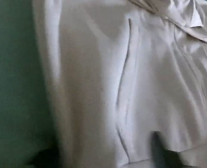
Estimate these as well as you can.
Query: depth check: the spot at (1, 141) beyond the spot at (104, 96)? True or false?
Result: False
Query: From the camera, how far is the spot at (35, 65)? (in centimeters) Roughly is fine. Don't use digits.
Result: Twelve centimetres
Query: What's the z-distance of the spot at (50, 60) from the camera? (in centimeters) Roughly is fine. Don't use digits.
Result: Twelve centimetres
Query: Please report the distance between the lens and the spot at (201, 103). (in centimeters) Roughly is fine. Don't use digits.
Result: Twenty-two centimetres
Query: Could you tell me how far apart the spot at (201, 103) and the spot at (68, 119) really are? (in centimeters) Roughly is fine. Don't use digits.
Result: Nineteen centimetres
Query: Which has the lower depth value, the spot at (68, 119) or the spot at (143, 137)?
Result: The spot at (68, 119)
